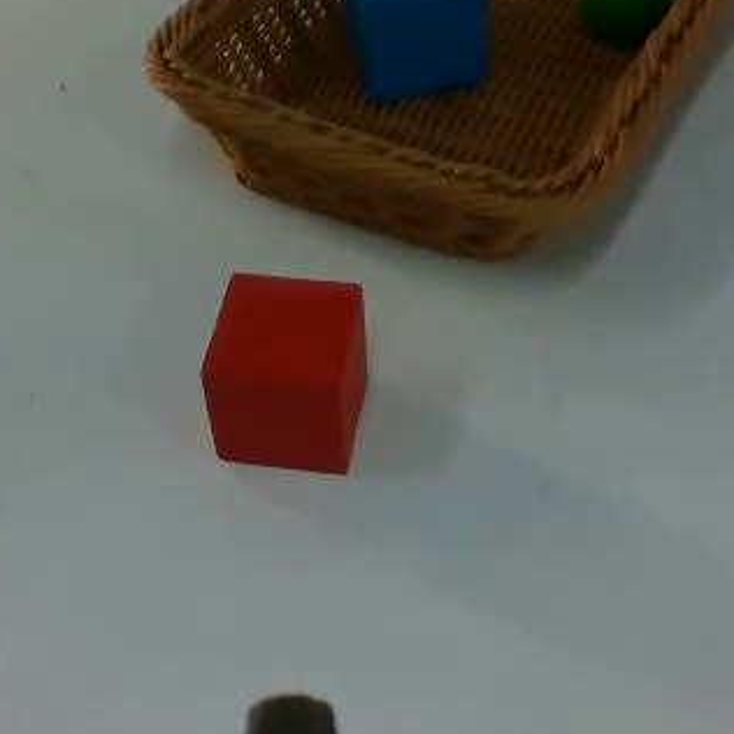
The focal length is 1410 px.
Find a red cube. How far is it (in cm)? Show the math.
Position in the image: (284, 361)
Endpoints: (275, 465), (294, 280)
Size in the image = sqrt((294 - 275)^2 + (465 - 280)^2) = 186 px
True size ≈ 6.6 cm
Distance from the camera = focal length * true size / size in the image = 1410 * 6.6 / 186 = 50.0 cm
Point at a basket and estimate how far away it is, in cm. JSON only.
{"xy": [481, 170], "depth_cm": 50.8}
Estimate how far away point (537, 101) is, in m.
0.604
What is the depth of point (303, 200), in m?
0.587
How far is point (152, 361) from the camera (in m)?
0.545
